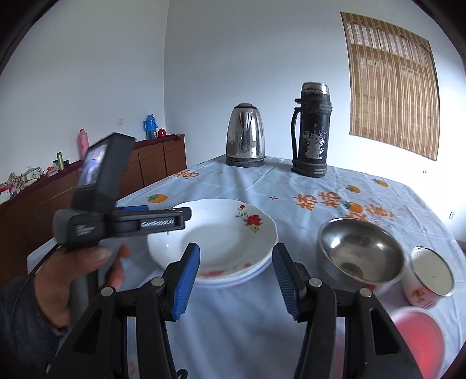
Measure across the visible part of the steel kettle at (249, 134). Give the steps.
True size ≈ 14.6 cm
Edges: (226, 135), (264, 134)
Apparent size = √((264 − 226)² + (135 − 134)²) = 38 px
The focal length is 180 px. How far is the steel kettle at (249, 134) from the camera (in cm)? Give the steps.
Distance from the camera = focal length × true size ÷ apparent size = 180 × 14.6 ÷ 38 = 69.2 cm
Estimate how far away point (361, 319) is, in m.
0.046
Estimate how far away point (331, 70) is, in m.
1.227
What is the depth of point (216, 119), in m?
2.095
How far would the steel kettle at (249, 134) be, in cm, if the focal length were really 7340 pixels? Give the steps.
Distance from the camera = focal length × true size ÷ apparent size = 7340 × 14.6 ÷ 38 = 2820.1 cm
